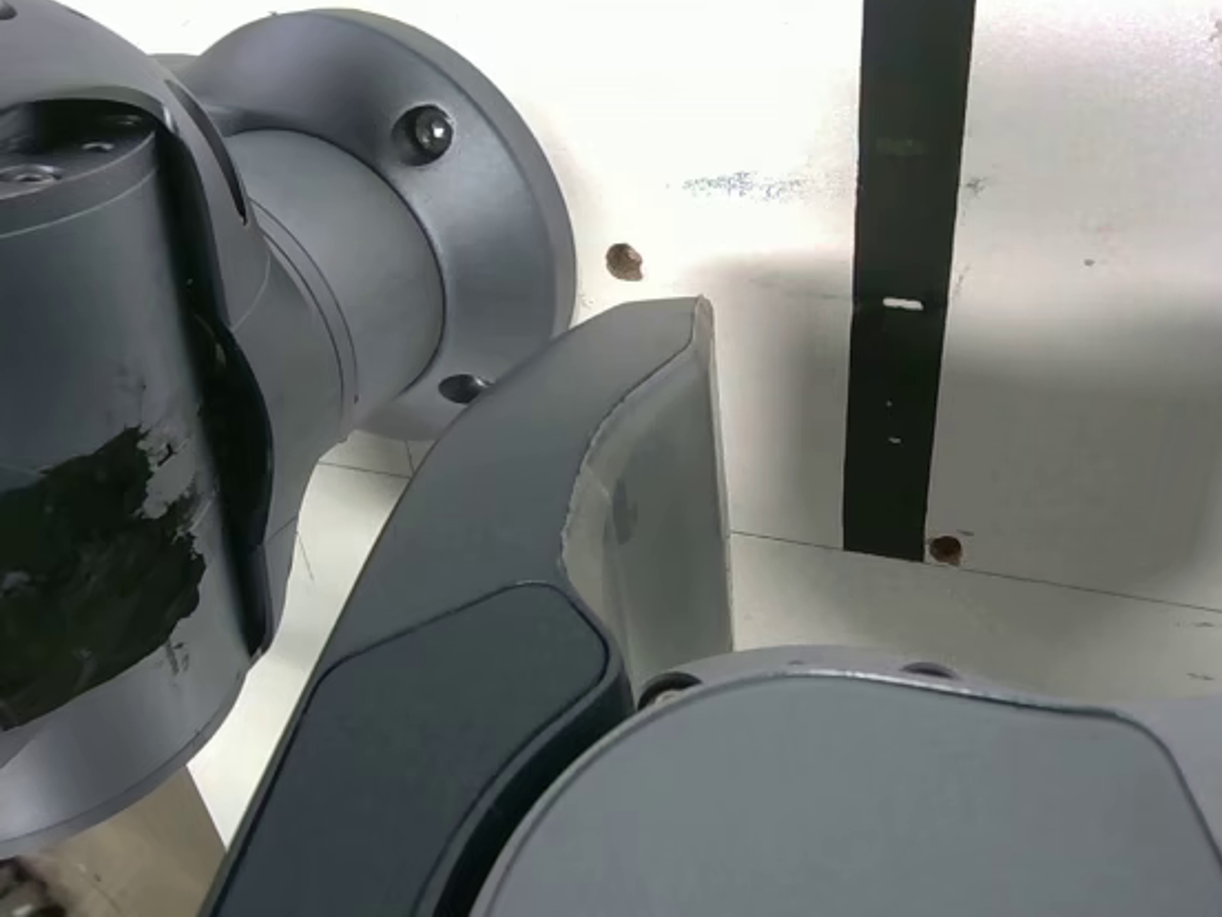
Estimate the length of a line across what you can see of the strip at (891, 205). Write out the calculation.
Physical span ~ 2.0 cm
Edge pixels: (856, 202), (957, 212)
Apparent span = sqrt((957 - 856)**2 + (212 - 202)**2) = 101 px
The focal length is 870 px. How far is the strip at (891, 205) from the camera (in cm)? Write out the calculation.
Distance from the camera = focal length * physical span / apparent span = 870 * 2.0 / 101 = 17.2 cm
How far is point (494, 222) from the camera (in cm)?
18.6
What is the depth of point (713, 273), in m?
0.193
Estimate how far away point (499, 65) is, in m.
0.184
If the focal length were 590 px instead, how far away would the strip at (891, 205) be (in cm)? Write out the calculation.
Distance from the camera = focal length * physical span / apparent span = 590 * 2.0 / 101 = 11.7 cm
